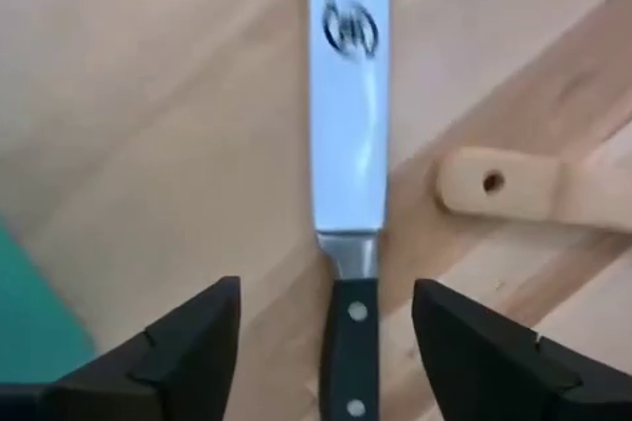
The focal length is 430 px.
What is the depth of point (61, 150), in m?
0.140
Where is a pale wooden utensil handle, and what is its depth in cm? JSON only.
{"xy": [496, 182], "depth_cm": 15.4}
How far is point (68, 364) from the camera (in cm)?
15.2
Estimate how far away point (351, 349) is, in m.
0.150
